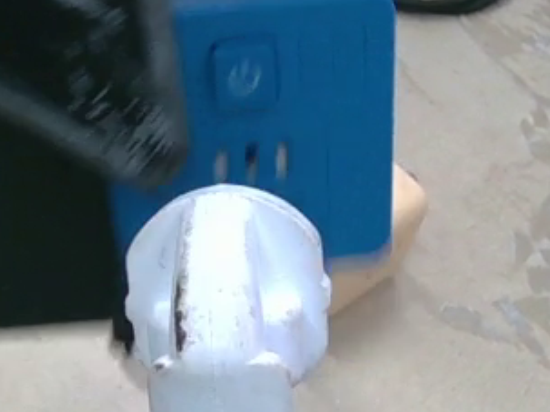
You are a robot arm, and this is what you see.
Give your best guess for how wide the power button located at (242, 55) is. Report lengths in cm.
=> Around 1.2 centimeters
